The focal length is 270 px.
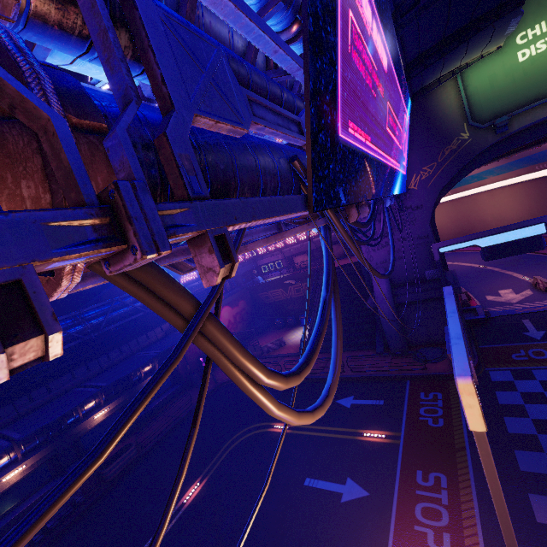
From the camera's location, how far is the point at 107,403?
2122cm

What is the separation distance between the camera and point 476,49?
40.5 ft

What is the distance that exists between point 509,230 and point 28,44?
1905 centimetres

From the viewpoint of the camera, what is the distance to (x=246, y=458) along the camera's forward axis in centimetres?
1518

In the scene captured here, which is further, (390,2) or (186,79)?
(390,2)

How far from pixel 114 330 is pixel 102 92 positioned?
80.5 feet

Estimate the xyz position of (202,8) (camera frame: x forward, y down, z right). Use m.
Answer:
(3.91, -3.78, -1.02)

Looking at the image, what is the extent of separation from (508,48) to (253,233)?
1814 centimetres

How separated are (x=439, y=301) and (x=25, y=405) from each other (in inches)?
1089

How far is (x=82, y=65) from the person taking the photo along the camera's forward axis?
3373 millimetres

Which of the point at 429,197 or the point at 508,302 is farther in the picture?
the point at 508,302

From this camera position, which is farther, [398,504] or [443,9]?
[398,504]

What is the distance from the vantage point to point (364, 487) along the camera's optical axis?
37.1ft

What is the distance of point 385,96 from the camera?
6770mm

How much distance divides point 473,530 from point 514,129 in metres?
18.5

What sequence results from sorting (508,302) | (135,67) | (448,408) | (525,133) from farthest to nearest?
1. (508,302)
2. (525,133)
3. (448,408)
4. (135,67)

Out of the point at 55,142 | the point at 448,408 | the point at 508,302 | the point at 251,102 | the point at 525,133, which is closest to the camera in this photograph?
the point at 55,142

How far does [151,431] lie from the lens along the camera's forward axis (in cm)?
2116

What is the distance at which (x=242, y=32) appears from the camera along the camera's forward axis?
3137 millimetres

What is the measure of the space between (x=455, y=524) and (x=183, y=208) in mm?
13188

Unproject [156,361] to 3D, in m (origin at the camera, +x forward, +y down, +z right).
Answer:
(24.95, 8.07, -10.64)

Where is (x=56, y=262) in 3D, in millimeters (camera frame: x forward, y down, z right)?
(1045, -41, -828)

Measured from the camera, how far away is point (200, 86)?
2.03 metres
